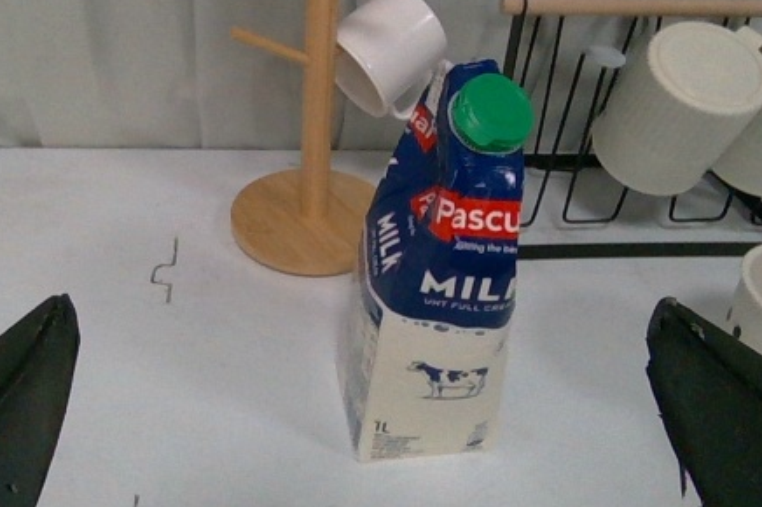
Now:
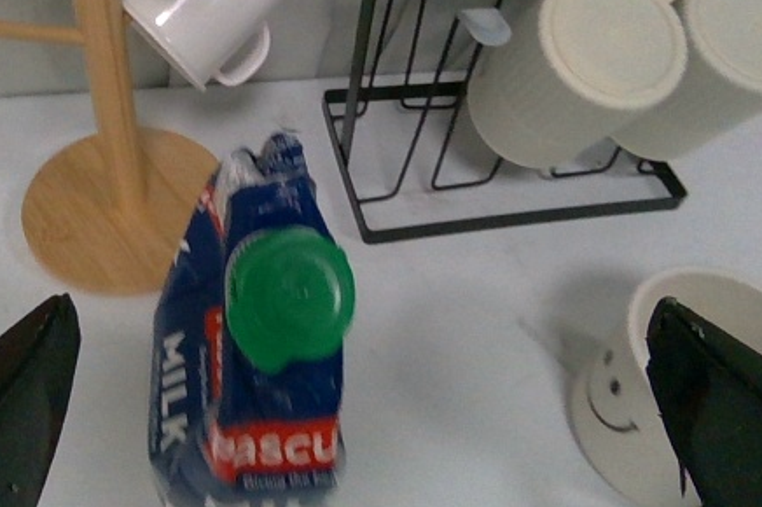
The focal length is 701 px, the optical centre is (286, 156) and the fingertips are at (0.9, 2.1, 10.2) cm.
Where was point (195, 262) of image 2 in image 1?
[402, 171]
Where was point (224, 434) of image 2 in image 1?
[447, 199]
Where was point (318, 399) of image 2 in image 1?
[509, 186]
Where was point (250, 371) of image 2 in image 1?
[466, 156]
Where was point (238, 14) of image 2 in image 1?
[417, 54]
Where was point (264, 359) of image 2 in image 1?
[482, 138]
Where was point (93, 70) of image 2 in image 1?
[311, 87]
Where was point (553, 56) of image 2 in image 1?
[661, 78]
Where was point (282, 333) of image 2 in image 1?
[494, 123]
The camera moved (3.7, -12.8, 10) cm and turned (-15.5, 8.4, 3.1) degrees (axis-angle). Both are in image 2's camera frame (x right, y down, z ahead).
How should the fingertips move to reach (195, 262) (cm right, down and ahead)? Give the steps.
Match in image 1: (402, 171)
Lens distortion: small
With the camera's turn undone = (402, 171) rotated by (15.5, -8.4, -3.1) degrees = (295, -25)
Shift in y = -25 - 262 = -287 px
Pixels from centre = -25 - 156 = -181 px
Depth = (focal length * move down - pixels from centre * move ahead) / shift = (701 * (-12.8) - (-181) * 10) / (-287) = (-8972.8 - (-1810)) / (-287) = -7162.8 / (-287) = 25.0 cm
Right of the camera = (x - centre x) * depth / focal length = (195 - 286) * 25.0 / 701 = -3.2 cm
Down from the camera = (y - centre y) * depth / focal length = (262 - 156) * 25.0 / 701 = 3.8 cm
From the fingertips = (right, down, depth) - fingertips = (-3.2, 3.8, 25.0) - (0.9, 2.1, 10.2) = (-4.1, 1.7, 14.8) cm
Between the fingers? no
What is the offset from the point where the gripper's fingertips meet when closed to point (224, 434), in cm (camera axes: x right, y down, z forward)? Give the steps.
Match in image 1: (447, 199)
Lens distortion: small
With the camera's turn undone = (447, 199) rotated by (15.5, -8.4, -3.1) degrees = (340, 2)
Shift in y = 2 - 434 = -432 px
Pixels from centre = 2 - 156 = -154 px
Depth = (focal length * move down - pixels from centre * move ahead) / shift = (701 * (-12.8) - (-154) * 10) / (-432) = (-8972.8 - (-1540)) / (-432) = -7432.8 / (-432) = 17.2 cm
Right of the camera = (x - centre x) * depth / focal length = (224 - 286) * 17.2 / 701 = -1.5 cm
Down from the camera = (y - centre y) * depth / focal length = (434 - 156) * 17.2 / 701 = 6.8 cm
From the fingertips = (right, down, depth) - fingertips = (-1.5, 6.8, 17.2) - (0.9, 2.1, 10.2) = (-2.4, 4.7, 7.0) cm
Between the fingers? no
